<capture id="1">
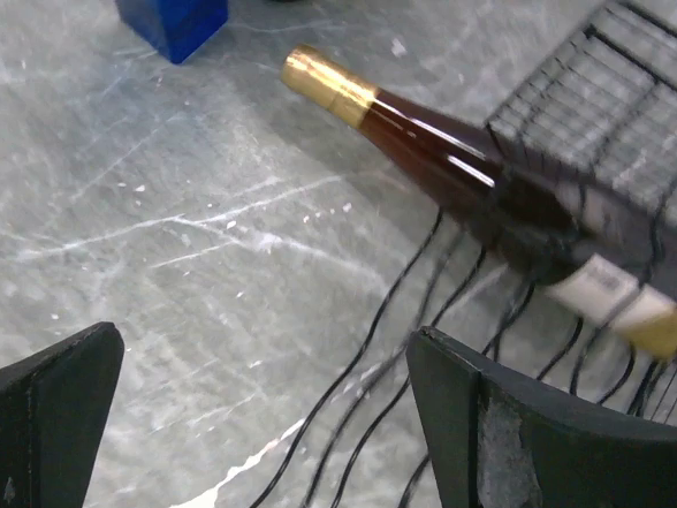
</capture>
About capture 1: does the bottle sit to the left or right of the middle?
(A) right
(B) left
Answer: A
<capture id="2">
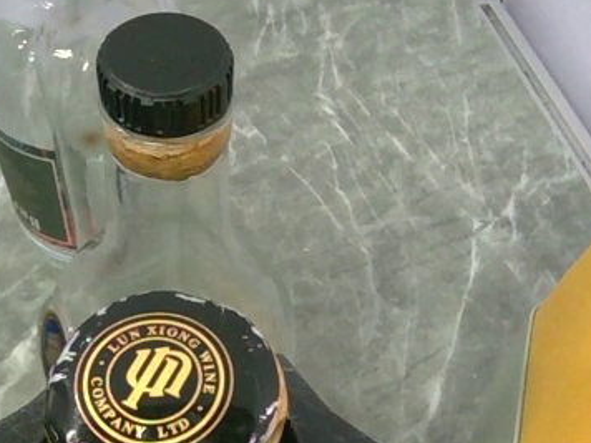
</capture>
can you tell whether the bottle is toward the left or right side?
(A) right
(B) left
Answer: B
